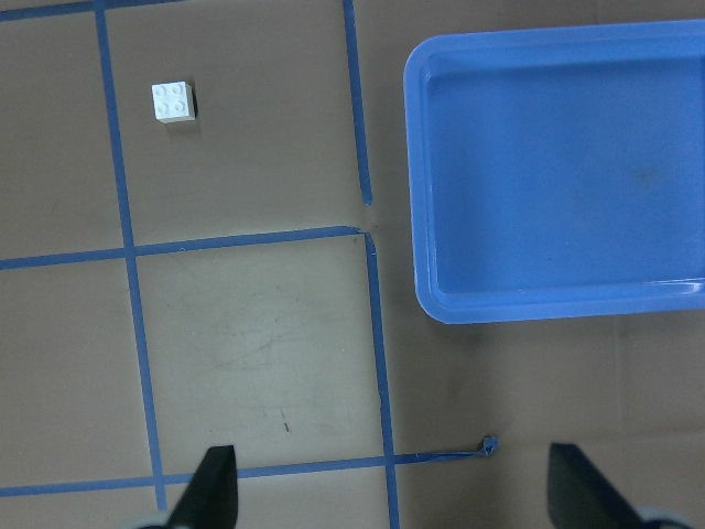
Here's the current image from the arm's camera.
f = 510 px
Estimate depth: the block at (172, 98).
about 48.0 centimetres
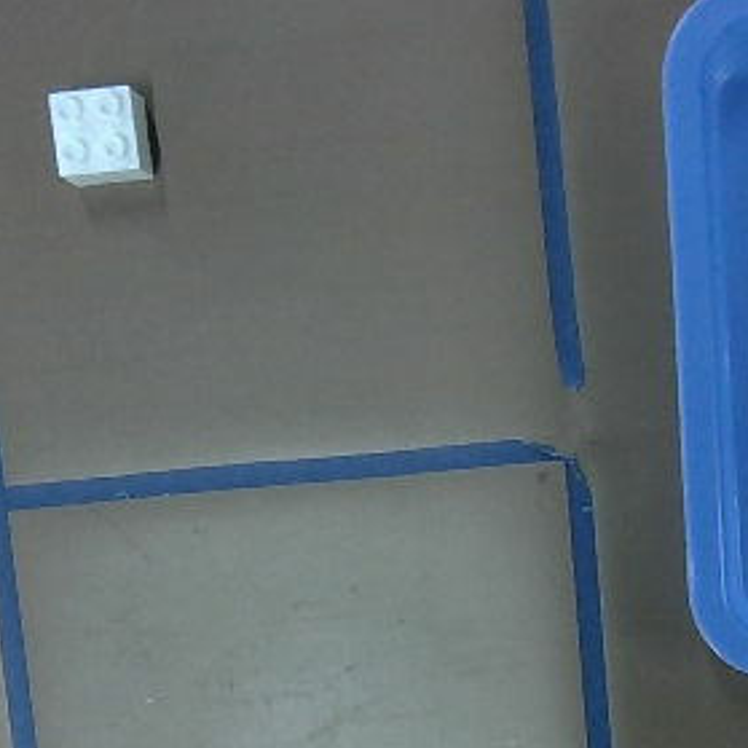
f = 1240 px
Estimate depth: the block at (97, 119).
about 47.9 centimetres
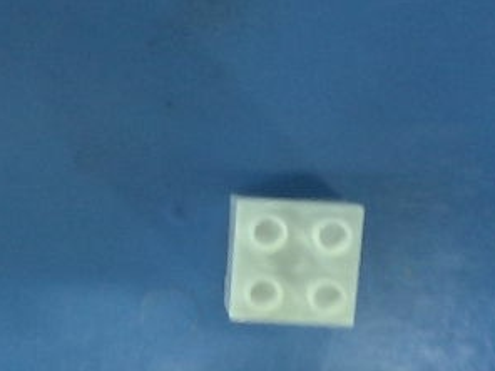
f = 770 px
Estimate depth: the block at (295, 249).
about 21.1 centimetres
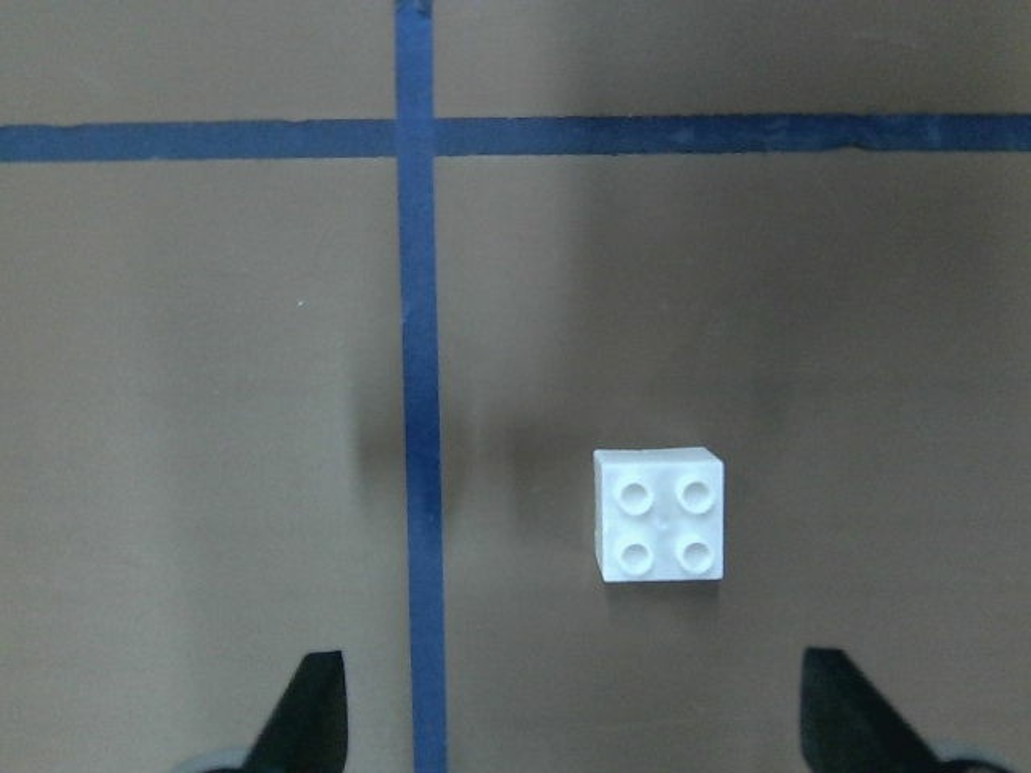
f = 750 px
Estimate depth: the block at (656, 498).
about 19.2 centimetres
